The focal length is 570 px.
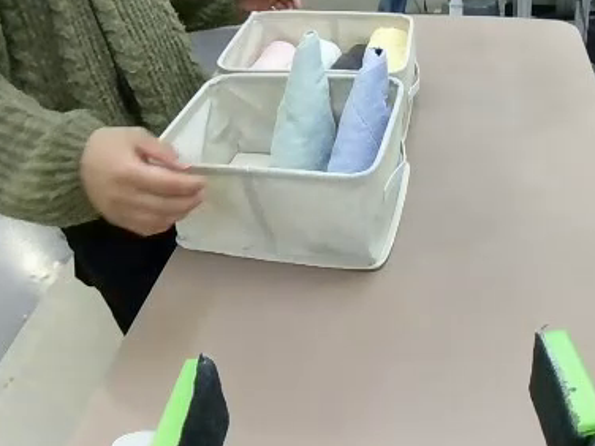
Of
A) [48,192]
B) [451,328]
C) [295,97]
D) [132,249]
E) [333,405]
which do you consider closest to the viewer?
[48,192]

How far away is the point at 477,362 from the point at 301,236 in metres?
0.248

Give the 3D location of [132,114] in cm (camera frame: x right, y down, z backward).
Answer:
(-23.1, -14.9, -76.7)

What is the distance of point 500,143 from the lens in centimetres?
81.7

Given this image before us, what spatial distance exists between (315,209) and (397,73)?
26.2 cm

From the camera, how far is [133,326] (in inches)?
25.69

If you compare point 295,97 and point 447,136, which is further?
point 447,136

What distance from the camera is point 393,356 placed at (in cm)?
58.0

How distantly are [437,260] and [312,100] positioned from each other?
0.270 meters

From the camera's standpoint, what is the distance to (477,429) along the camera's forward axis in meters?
0.500

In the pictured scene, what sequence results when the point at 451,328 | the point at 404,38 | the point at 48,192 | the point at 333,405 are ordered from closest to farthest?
the point at 48,192
the point at 333,405
the point at 451,328
the point at 404,38

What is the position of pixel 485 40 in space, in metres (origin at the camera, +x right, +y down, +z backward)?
(0.379, -0.368, -1.076)

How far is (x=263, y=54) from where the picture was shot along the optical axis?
98.1 cm

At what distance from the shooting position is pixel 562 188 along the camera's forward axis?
72.5 cm

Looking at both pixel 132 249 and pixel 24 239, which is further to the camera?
pixel 24 239

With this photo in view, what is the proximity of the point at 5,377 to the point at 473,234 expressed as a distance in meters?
1.667

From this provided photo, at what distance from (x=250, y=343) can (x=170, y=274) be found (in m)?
0.159

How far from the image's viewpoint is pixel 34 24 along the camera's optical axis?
601 millimetres

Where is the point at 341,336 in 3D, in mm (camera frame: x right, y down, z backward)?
(46, 122, -608)

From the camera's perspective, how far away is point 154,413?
563mm

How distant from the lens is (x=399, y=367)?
0.568 metres

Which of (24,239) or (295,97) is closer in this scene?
(295,97)
